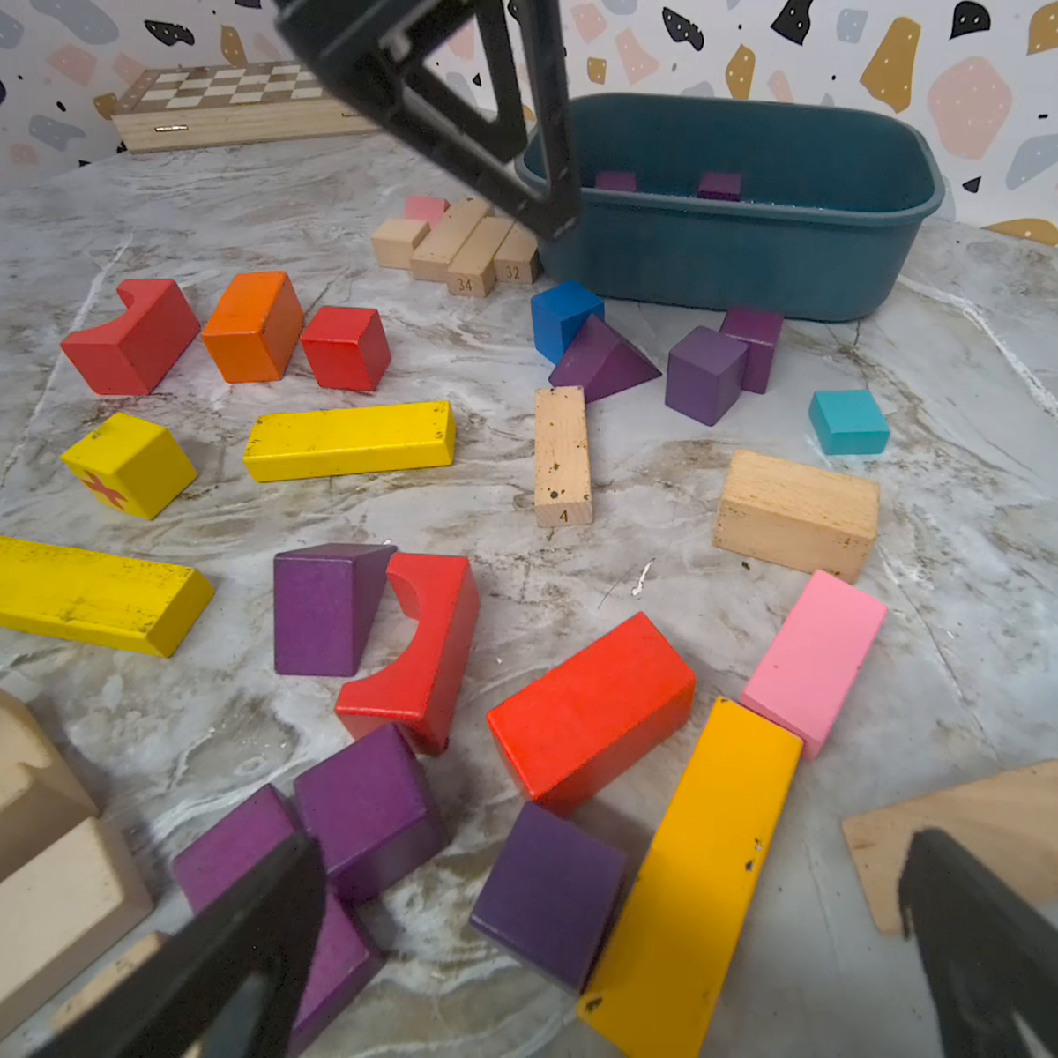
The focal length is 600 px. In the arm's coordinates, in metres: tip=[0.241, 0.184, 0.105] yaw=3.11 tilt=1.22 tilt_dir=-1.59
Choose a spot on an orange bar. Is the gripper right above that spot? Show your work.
Orange bar: at (699, 869)
Where the gripper would land: (624, 961)
Offset right in the picture ~ 0.020 m
Offset up in the picture ~ 0.020 m
Picture right, in the arm's axes = (cos(yaw), sin(yaw)) = (cos(3.11), sin(3.11)) = (-1.000, 0.032)
Picture up, in the arm's axes = (-sin(yaw), cos(yaw)) = (-0.032, -1.000)
Move = offset right * picture right + offset up * picture up = 0.020 * (-1.000, 0.032) + 0.020 * (-0.032, -1.000) = (-0.021, -0.019) m
New position = tip + move = (0.241, 0.184) + (-0.021, -0.019) = (0.220, 0.165) m
Distance to move = sqrt((-0.021)**2 + (-0.019)**2) = 0.028 m
Lined up (within 0.02 m)? 0.028 >= 0.02, so no
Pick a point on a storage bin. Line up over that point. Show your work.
Storage bin: at (737, 248)
Where the gripper would land: (624, 961)
Offset right in the picture ~ 0.058 m
Offset up in the picture ~ 0.287 m
Picture right, in the arm's axes = (cos(yaw), sin(yaw)) = (cos(3.11), sin(3.11)) = (-1.000, 0.032)
Picture up, in the arm's axes = (-sin(yaw), cos(yaw)) = (-0.032, -1.000)
Move = offset right * picture right + offset up * picture up = 0.058 * (-1.000, 0.032) + 0.287 * (-0.032, -1.000) = (-0.067, -0.285) m
New position = tip + move = (0.241, 0.184) + (-0.067, -0.285) = (0.174, -0.101) m
Distance to move = sqrt((-0.067)**2 + (-0.285)**2) = 0.293 m
Lined up before moving (within 0.02 m)? 0.293 >= 0.02, so no
